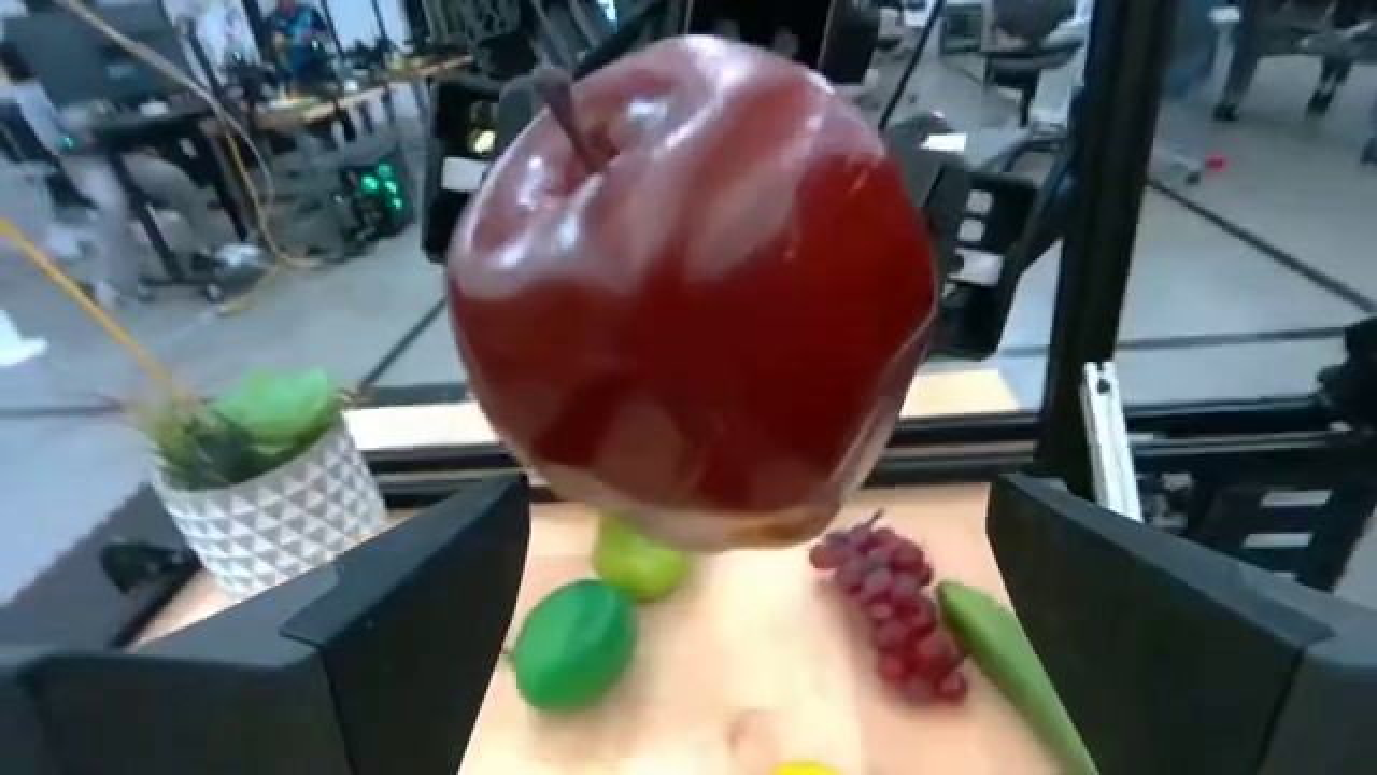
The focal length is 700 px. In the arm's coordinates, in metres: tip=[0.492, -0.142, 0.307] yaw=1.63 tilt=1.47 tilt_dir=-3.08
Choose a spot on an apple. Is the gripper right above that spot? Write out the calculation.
Apple: at (689, 280)
Spot straight below the gripper: (758, 516)
Gap right in the image ≈ -0.006 m
Gap up in the image ≈ -0.005 m, after correcting for the viewing angle (in raw pixels, the point is above the landing spot)
Image right, in the arm's axes = (cos(yaw), sin(yaw)) = (cos(1.63), sin(1.63)) = (-0.059, 0.998)
Image up, in the arm's axes = (-sin(yaw), cos(yaw)) = (-0.998, -0.059)
Move = gap right × image right + gap up × image up = -0.006 × (-0.059, 0.998) + (-0.005) × (-0.998, -0.059) = (0.005, -0.006) m
Goal = tip + move = (0.492, -0.142) + (0.005, -0.006) = (0.497, -0.148) m
Distance to move = √(0.005² + (-0.006)²) = 0.008 m
Lined up (within 0.02 m)? 0.008 < 0.02, so yes
